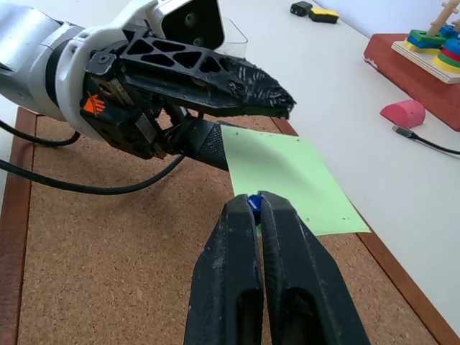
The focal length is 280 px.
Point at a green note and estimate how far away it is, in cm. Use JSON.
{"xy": [287, 180], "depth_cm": 14.5}
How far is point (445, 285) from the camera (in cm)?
23.5
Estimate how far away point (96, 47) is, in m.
0.145
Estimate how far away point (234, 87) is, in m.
0.121
